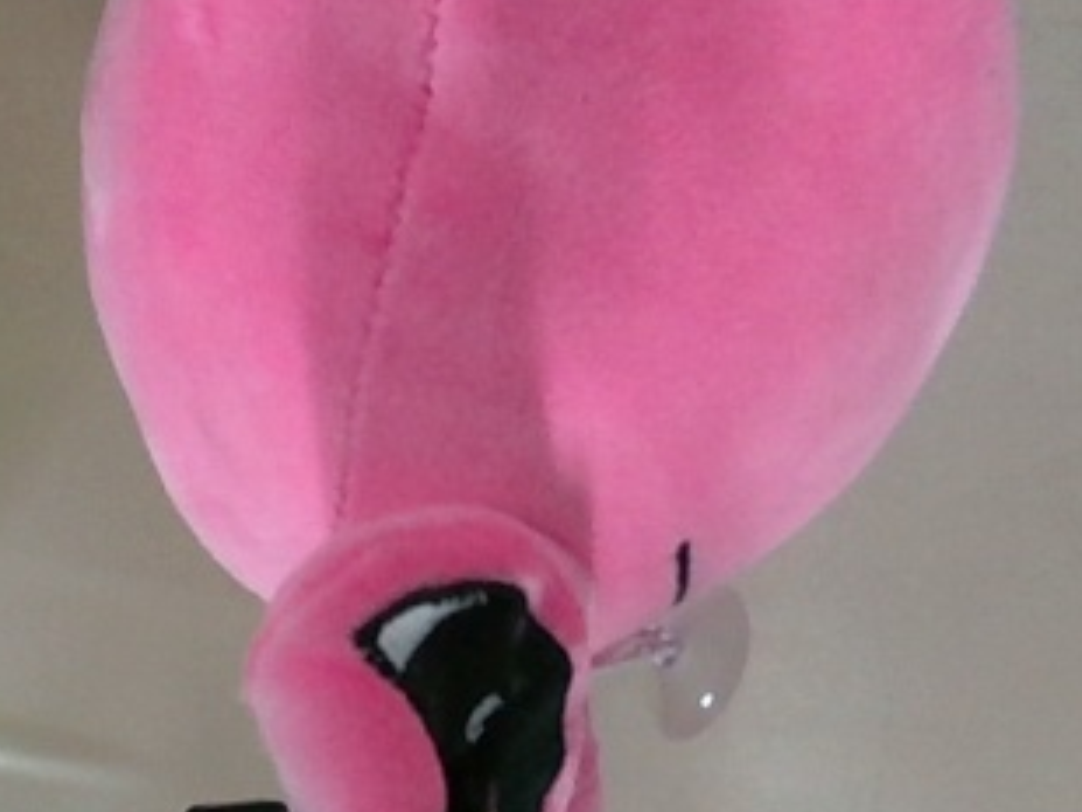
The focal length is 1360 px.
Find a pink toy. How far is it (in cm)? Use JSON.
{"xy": [555, 117], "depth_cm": 16.3}
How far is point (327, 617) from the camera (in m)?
0.145
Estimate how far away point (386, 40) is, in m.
0.160
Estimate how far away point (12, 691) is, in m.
0.965
